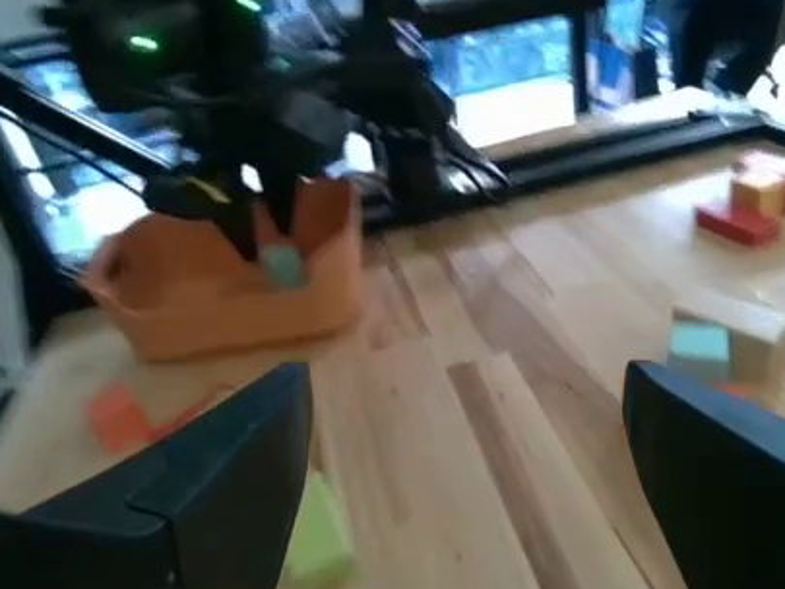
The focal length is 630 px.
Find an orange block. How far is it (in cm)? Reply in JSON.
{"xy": [117, 413], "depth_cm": 39.5}
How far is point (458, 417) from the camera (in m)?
0.380
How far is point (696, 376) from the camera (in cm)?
35.6
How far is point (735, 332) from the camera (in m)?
0.362
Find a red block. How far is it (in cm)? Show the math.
Position in the image: (745, 227)
Edge pixels: (697, 212), (776, 237)
Span in pixels = √((776 − 697)² + (237 − 212)²) = 83 px
True span ≈ 6.3 cm
Distance = focal length × true span / span in pixels = 630 × 6.3 / 83 = 47.8 cm
